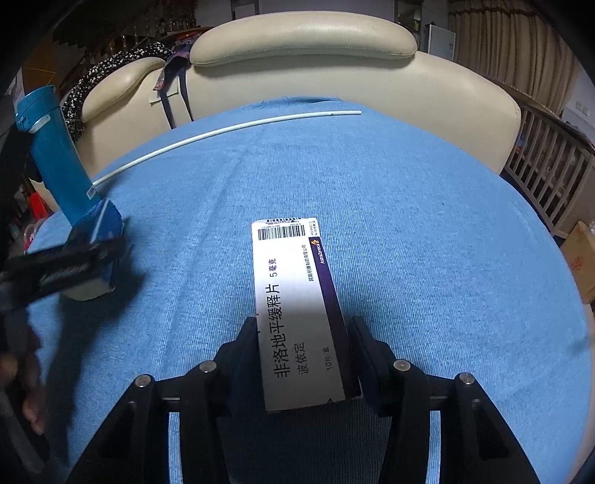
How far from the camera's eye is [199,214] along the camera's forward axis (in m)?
0.193

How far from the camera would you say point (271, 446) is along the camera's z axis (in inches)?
3.38

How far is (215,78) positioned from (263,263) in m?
0.534

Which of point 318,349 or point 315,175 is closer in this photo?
point 318,349

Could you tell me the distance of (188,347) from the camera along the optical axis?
0.119 m

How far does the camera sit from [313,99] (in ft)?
1.345

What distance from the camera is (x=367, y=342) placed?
88 millimetres

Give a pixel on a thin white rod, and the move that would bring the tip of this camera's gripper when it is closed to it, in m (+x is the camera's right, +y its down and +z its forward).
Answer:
[223, 130], offset (-0.131, -0.256, 0.196)

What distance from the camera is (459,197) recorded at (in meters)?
0.203

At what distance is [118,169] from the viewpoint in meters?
0.290

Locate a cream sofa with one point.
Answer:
(298,48)

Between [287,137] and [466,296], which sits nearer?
[466,296]

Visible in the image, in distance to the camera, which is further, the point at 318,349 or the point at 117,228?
the point at 117,228

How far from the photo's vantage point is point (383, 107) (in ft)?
1.292

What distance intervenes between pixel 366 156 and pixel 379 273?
0.564ft

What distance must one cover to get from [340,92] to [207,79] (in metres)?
0.316

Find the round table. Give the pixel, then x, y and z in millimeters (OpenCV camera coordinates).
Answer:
[409, 223], at (92, -31, 176)

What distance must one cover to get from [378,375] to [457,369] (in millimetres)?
79

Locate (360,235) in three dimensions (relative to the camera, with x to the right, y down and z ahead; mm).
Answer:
(45, -20, 170)

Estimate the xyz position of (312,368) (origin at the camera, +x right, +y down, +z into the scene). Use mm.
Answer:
(5, 47, 92)
